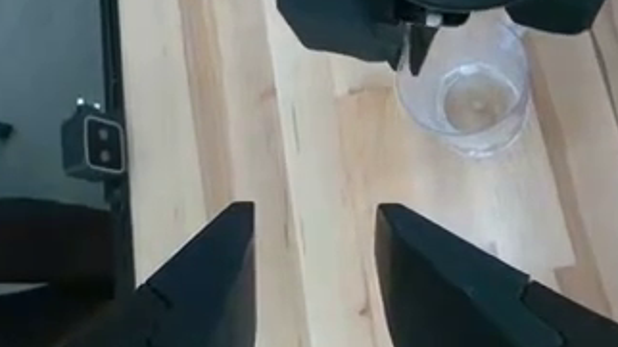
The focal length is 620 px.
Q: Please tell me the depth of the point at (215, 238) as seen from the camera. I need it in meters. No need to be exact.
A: 0.09 meters
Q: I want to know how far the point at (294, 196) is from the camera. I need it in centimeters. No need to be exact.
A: 47 centimeters
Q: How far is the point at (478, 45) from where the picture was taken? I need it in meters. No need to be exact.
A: 0.44 meters
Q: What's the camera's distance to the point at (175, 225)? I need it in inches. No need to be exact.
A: 20 inches
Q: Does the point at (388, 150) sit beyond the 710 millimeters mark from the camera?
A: no
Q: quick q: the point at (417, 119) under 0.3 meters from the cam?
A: no
